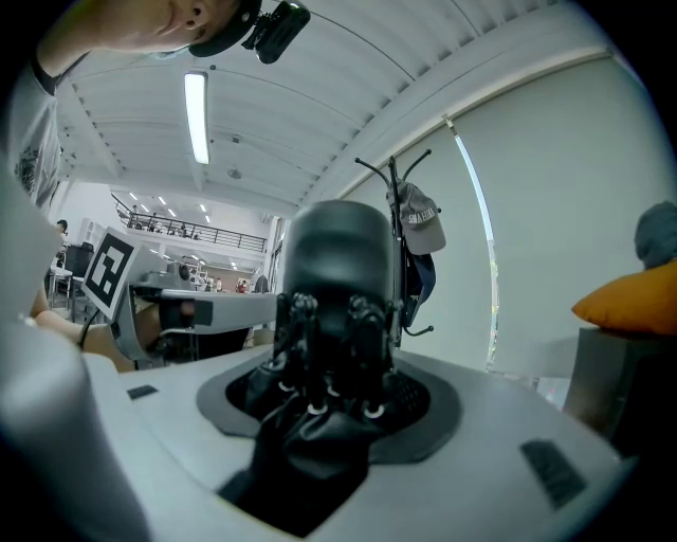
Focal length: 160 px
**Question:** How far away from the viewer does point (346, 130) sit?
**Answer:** About 57.2 inches

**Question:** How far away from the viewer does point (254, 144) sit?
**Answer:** About 62.0 inches

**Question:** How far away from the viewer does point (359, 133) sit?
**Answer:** About 58.0 inches

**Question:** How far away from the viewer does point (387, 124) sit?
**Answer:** About 46.0 inches

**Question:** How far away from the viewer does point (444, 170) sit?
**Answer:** About 37.0 inches

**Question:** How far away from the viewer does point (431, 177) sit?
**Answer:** About 41.0 inches

